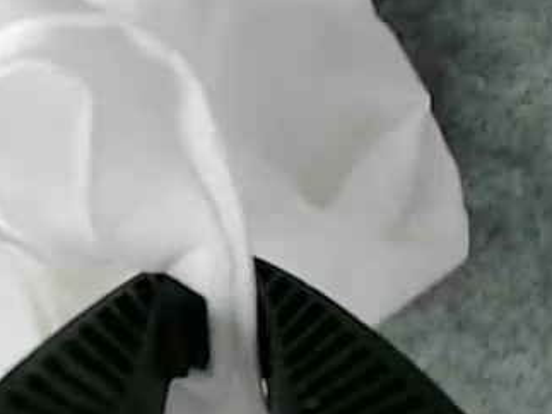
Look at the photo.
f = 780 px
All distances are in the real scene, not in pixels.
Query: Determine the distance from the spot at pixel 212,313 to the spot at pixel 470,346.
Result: About 8.9cm.
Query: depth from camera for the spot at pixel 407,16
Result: About 16.4cm.
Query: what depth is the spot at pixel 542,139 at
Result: About 17.4cm.
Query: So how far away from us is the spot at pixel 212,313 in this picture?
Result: About 12.4cm.
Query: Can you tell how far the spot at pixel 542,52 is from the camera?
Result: About 16.8cm.
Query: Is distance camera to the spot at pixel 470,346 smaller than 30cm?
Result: Yes.
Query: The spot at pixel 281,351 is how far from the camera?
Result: About 10.4cm.
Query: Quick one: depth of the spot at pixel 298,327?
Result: About 10.9cm.
